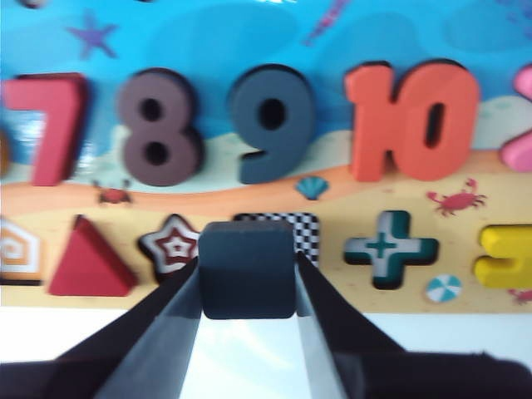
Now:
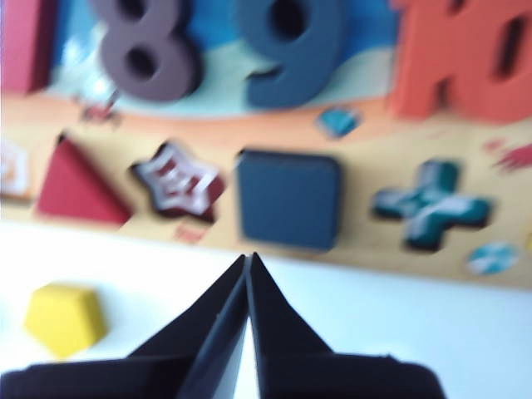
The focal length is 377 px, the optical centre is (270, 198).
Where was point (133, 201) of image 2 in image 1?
[138, 268]
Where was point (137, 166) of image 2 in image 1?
[144, 238]
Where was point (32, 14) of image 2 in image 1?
[65, 120]
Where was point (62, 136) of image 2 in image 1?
[80, 218]
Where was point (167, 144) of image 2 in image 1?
[172, 216]
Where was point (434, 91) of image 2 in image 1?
[380, 159]
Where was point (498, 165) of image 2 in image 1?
[436, 211]
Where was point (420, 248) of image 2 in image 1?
[387, 285]
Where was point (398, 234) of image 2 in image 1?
[369, 274]
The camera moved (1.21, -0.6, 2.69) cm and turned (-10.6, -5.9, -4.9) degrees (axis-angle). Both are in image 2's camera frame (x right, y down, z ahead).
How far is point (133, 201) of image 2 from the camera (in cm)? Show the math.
In image 1: (138, 268)
Lens distortion: small
Without the rotation = (138, 268) rotated by (10.6, 5.9, 4.9) degrees = (179, 187)
Disparity in x = 179 - 133 = 46 px
Pixels from centre = 179 - 270 = -91 px
Depth = (focal length · move right - pixels from centre · move ahead) / disparity = (377 · 1.21 - (-91) · 2.69) / 46 = (456.17 - (-244.79)) / 46 = 700.96 / 46 = 15.2 cm
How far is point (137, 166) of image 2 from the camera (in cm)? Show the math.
In image 1: (144, 238)
Lens distortion: small
Without the rotation = (144, 238) rotated by (10.6, 5.9, 4.9) degrees = (186, 159)
Disparity in x = 186 - 137 = 49 px
Pixels from centre = 186 - 270 = -84 px
Depth = (focal length · move right - pixels from centre · move ahead) / disparity = (377 · 1.21 - (-84) · 2.69) / 49 = (456.17 - (-225.96)) / 49 = 682.13 / 49 = 13.9 cm
